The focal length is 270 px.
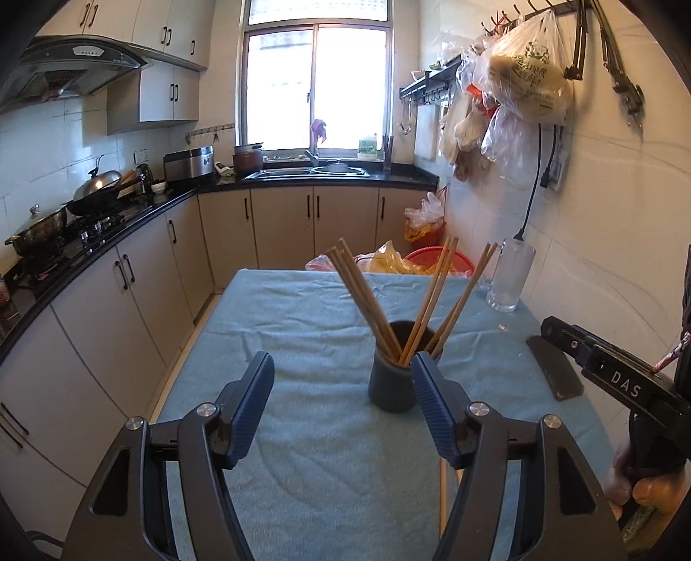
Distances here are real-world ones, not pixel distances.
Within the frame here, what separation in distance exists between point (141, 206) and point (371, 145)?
1.587 meters

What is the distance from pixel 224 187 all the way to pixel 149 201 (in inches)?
18.31

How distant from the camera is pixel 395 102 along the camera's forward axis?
1545mm

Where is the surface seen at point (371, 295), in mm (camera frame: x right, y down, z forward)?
(28, 8, 269)

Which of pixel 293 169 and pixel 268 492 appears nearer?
pixel 268 492

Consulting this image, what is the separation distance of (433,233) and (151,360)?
5.025ft

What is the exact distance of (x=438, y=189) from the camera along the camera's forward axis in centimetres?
136.1

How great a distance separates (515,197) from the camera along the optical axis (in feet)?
2.265

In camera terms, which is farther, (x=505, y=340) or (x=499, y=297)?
(x=499, y=297)

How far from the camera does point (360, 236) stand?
1.550m

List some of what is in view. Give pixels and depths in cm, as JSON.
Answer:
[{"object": "dark grey cup", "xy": [392, 381], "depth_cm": 28.9}, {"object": "blue cloth", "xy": [302, 311], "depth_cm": 49.9}]

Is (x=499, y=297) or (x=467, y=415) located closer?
(x=467, y=415)

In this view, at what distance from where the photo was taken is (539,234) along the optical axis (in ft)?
1.956

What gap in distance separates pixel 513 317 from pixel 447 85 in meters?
1.219

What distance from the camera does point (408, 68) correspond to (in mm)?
1399

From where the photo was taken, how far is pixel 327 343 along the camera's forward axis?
430 mm

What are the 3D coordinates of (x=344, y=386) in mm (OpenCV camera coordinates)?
(1, 140, 359)

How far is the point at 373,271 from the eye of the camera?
0.932 metres
